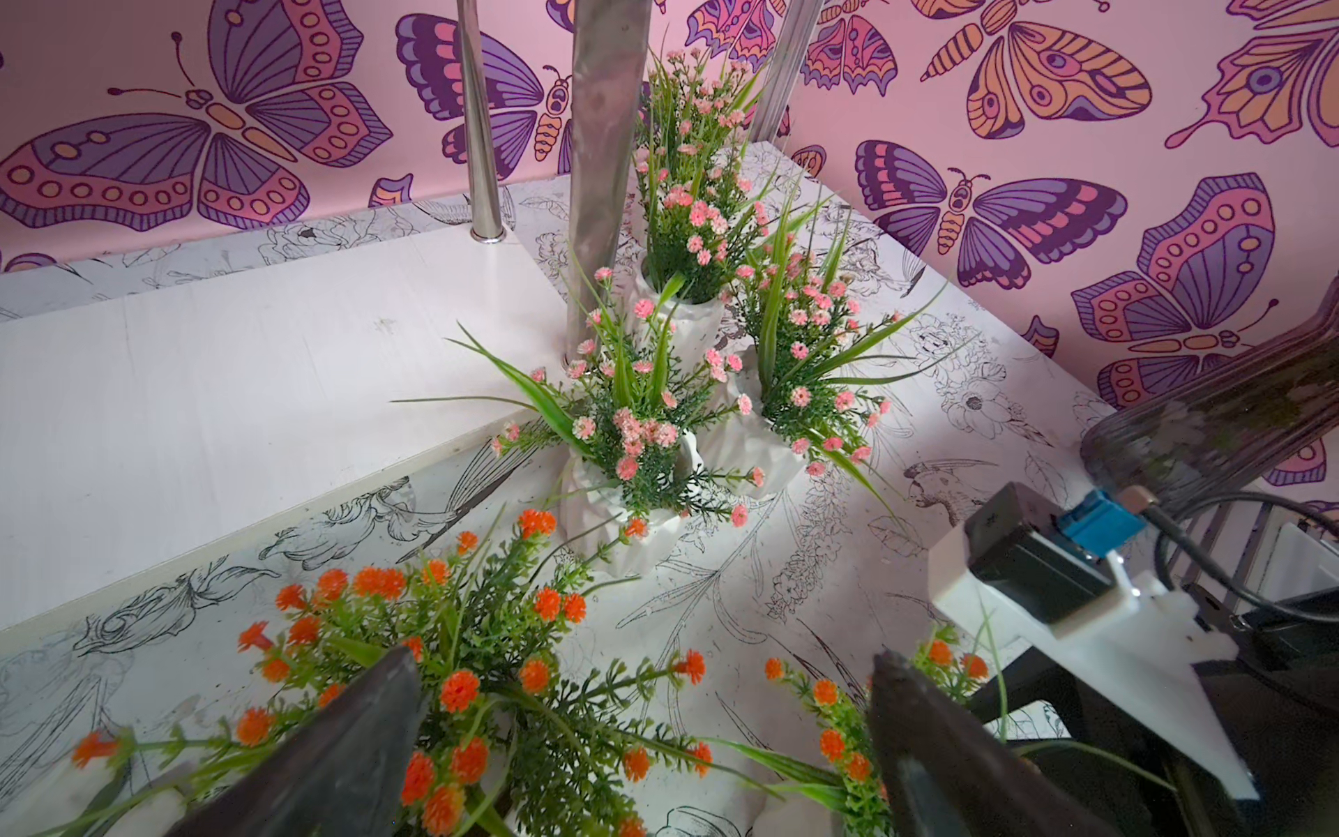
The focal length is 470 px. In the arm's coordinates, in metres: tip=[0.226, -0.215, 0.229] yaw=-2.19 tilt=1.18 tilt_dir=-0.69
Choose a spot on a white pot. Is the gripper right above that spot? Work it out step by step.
White pot: at (588, 503)
Spot straight below the gripper: (606, 733)
Gap right in the image ~ -0.010 m
Gap up in the image ~ 0.114 m
Image right, in the arm's axes = (cos(yaw), sin(yaw)) = (cos(-2.19), sin(-2.19)) = (-0.580, -0.814)
Image up, in the arm's axes = (-sin(yaw), cos(yaw)) = (0.814, -0.580)
Move = gap right * image right + gap up * image up = -0.010 * (-0.580, -0.814) + 0.114 * (0.814, -0.580) = (0.099, -0.058) m
Target = tip + move = (0.226, -0.215) + (0.099, -0.058) = (0.325, -0.273) m
Length of the move = sqrt(0.099**2 + (-0.058)**2) = 0.115 m
Lined up (within 0.02 m)? 0.115 >= 0.02, so no
